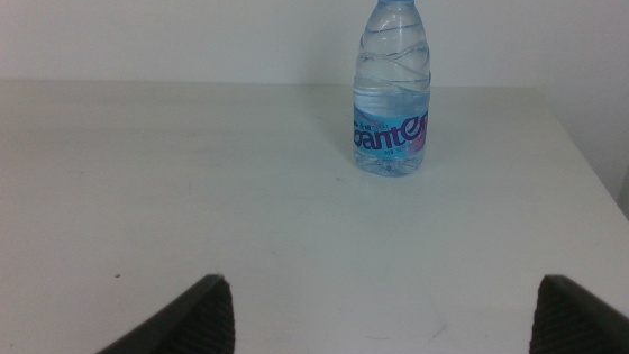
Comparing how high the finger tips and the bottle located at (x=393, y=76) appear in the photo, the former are lower.
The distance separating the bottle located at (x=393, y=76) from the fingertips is 0.31 m.
